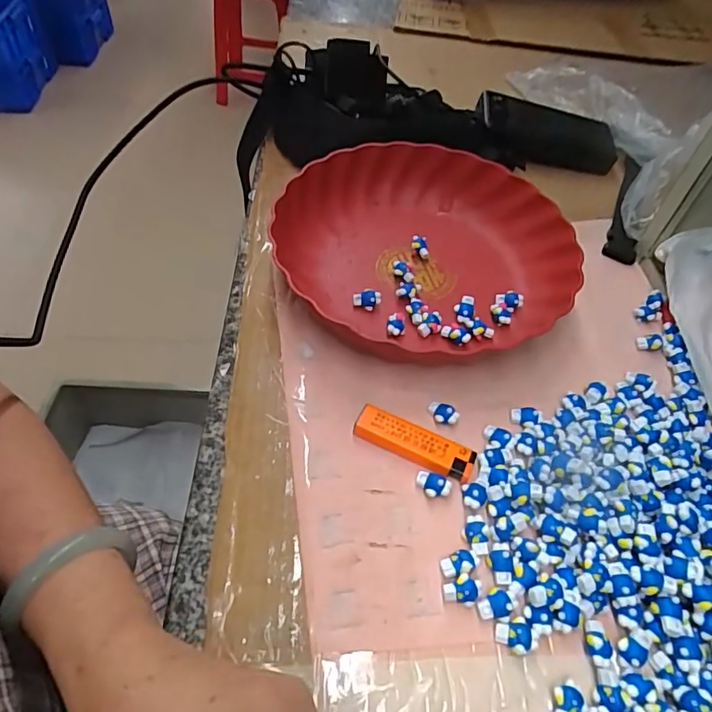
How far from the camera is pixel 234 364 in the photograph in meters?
0.38

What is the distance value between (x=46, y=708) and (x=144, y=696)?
0.11 m

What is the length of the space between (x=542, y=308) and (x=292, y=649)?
0.31 m

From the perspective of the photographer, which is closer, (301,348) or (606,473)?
(606,473)

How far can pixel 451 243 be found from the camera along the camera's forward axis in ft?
1.61

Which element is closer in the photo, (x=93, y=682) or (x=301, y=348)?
(x=93, y=682)

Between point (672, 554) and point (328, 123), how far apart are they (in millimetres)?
524

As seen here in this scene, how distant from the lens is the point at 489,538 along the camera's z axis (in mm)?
298

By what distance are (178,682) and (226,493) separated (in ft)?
0.41

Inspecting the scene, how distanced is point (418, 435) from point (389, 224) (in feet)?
0.79

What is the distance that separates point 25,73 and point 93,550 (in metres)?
2.72

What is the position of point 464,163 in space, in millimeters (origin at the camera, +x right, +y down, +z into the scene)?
(105, -188, 490)

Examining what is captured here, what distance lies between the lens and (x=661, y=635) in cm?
27.2

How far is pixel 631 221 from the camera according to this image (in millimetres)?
480

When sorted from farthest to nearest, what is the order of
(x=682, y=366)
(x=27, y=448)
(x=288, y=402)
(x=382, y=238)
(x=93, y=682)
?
(x=382, y=238)
(x=682, y=366)
(x=288, y=402)
(x=27, y=448)
(x=93, y=682)

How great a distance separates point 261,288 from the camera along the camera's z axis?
424 mm

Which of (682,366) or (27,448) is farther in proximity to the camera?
(682,366)

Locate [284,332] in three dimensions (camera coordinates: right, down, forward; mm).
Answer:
(-56, -18, 393)

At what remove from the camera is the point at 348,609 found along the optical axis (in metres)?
0.28

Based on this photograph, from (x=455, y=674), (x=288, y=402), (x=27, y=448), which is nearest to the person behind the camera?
(x=455, y=674)

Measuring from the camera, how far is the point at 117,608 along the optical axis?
0.23 metres

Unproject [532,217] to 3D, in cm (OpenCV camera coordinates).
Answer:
(16.3, -12.8, 46.5)

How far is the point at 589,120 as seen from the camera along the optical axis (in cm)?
60.0
